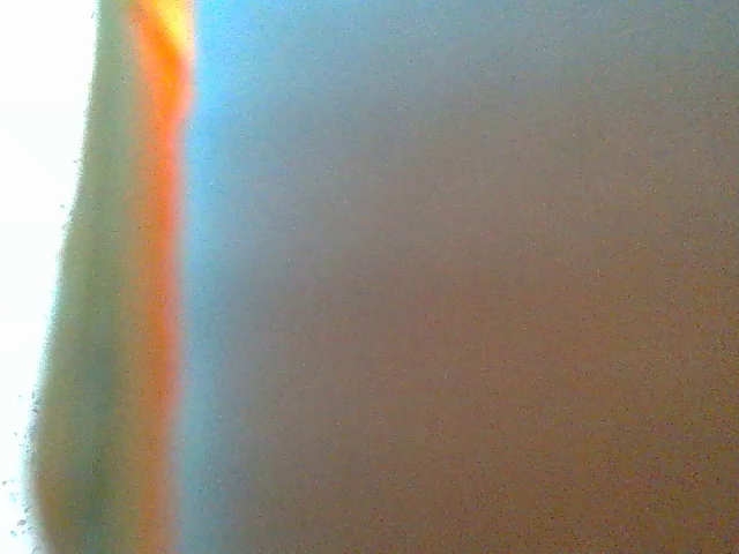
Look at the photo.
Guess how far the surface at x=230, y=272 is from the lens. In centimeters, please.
11.7 centimeters
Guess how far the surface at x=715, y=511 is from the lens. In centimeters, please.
9.1 centimeters
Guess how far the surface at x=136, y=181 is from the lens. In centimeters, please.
12.8 centimeters
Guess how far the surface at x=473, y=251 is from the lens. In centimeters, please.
11.3 centimeters
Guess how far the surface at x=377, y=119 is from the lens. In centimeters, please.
12.7 centimeters
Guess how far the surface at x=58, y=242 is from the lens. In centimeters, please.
12.5 centimeters
